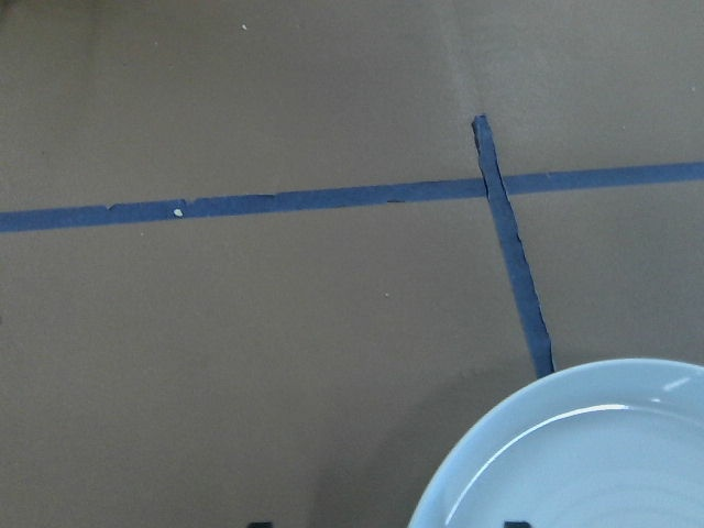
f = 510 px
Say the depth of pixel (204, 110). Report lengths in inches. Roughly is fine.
9 inches
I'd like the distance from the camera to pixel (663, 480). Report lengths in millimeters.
182 millimeters
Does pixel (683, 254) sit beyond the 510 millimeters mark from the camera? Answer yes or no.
no
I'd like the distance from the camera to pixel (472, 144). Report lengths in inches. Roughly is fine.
10 inches
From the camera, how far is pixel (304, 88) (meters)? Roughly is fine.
0.25 meters
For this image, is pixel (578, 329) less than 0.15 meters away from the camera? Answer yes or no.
no
